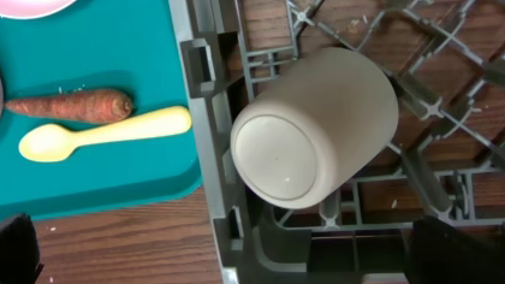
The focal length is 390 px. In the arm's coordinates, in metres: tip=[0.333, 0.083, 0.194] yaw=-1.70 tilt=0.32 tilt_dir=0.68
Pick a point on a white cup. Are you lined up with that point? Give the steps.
White cup: pixel (314, 128)
Going straight down, the gripper lands at: (267, 129)
Gap right in the picture ≈ 0.021 m
Gap up in the picture ≈ 0.005 m
Picture right, in the arm's axes = (cos(yaw), sin(yaw)) = (cos(-1.70), sin(-1.70)) = (-0.129, -0.992)
Picture up, in the arm's axes = (-sin(yaw), cos(yaw)) = (0.992, -0.129)
Move = gap right × picture right + gap up × picture up = 0.021 × (-0.129, -0.992) + 0.005 × (0.992, -0.129) = (0.002, -0.021) m
Target = tip + move = (0.333, 0.083) + (0.002, -0.021) = (0.335, 0.062) m
Length of the move = √(0.002² + (-0.021)²) = 0.021 m
Lined up (within 0.02 m)? 0.021 ≥ 0.02, so no
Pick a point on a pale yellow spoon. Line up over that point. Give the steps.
Pale yellow spoon: pixel (49, 142)
Going straight down, the gripper lands at: (267, 129)
Gap right in the picture ≈ -0.196 m
Gap up in the picture ≈ -0.058 m
Picture right, in the arm's axes = (cos(yaw), sin(yaw)) = (cos(-1.70), sin(-1.70)) = (-0.129, -0.992)
Picture up, in the arm's axes = (-sin(yaw), cos(yaw)) = (0.992, -0.129)
Move = gap right × picture right + gap up × picture up = -0.196 × (-0.129, -0.992) + (-0.058) × (0.992, -0.129) = (-0.032, 0.202) m
Target = tip + move = (0.333, 0.083) + (-0.032, 0.202) = (0.301, 0.285) m
Length of the move = √((-0.032)² + 0.202²) = 0.205 m
Lined up before the move (within 0.02 m)? 0.205 ≥ 0.02, so no
